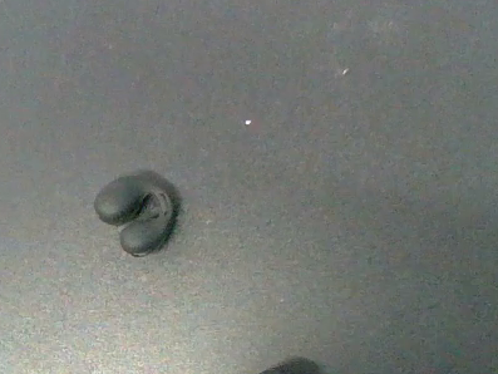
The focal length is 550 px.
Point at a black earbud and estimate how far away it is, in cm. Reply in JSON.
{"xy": [137, 201], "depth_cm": 17.9}
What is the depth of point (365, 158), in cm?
16.4
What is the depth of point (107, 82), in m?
0.20
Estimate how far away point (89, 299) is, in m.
0.19
